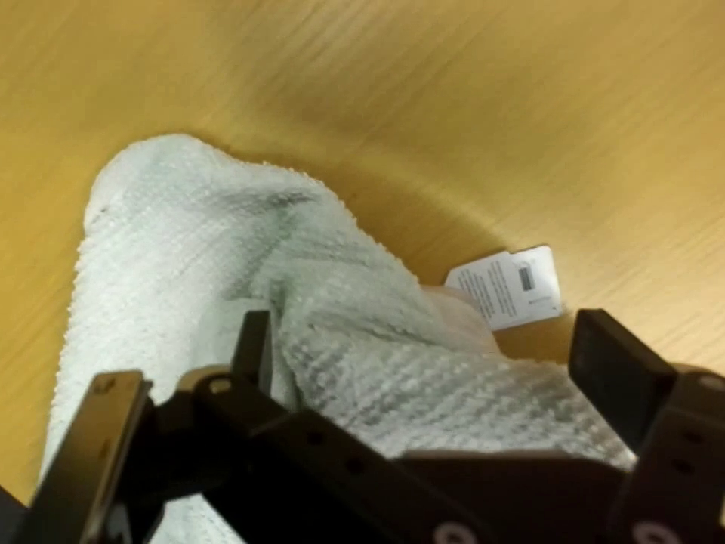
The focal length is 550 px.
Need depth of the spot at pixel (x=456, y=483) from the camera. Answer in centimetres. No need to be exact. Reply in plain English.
The spot at pixel (x=456, y=483) sits 9 cm from the camera.
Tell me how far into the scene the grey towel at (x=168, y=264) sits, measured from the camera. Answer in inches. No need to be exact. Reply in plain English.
The distance from the camera to the grey towel at (x=168, y=264) is 9 in.
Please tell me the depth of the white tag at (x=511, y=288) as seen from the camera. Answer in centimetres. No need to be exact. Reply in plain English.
The distance between the lens and the white tag at (x=511, y=288) is 24 cm.
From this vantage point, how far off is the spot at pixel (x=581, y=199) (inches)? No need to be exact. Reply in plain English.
Relative to the camera, the spot at pixel (x=581, y=199) sits at a depth of 9 in.
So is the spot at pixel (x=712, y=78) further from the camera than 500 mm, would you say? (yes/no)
No
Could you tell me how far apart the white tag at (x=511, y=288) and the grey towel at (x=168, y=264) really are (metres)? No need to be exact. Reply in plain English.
Measured point to point, the white tag at (x=511, y=288) and the grey towel at (x=168, y=264) are 0.15 m apart.
